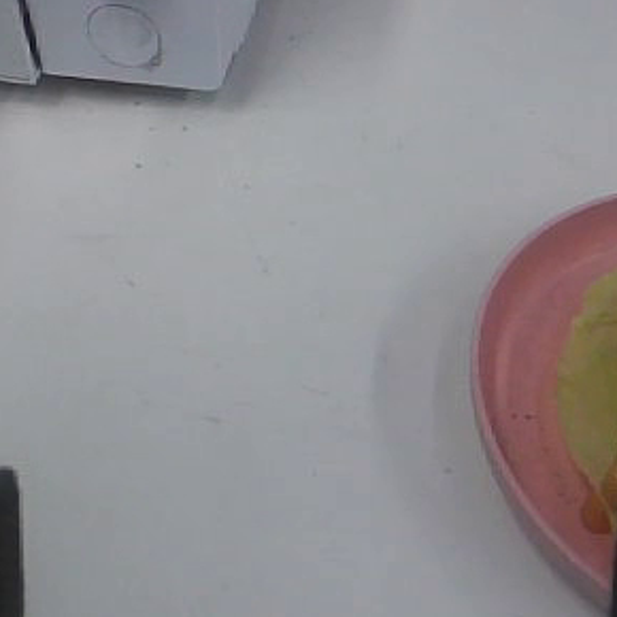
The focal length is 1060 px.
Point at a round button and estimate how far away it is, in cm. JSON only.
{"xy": [128, 39], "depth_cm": 51.4}
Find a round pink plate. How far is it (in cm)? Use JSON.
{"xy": [535, 296], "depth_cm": 44.0}
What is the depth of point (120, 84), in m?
0.558
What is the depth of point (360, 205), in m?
0.497
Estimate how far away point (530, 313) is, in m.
0.436
